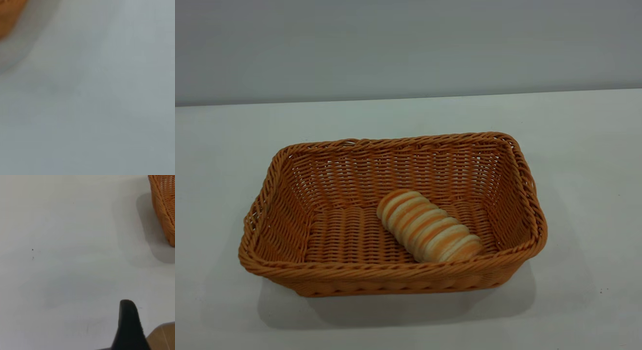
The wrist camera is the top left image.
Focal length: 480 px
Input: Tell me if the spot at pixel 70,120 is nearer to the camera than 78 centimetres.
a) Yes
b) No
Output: a
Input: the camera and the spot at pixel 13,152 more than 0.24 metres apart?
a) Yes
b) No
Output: a
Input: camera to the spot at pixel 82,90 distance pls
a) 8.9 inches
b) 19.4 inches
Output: b
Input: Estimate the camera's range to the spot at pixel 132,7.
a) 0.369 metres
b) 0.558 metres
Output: b
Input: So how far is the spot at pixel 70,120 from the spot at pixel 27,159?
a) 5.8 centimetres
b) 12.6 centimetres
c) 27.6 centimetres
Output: a
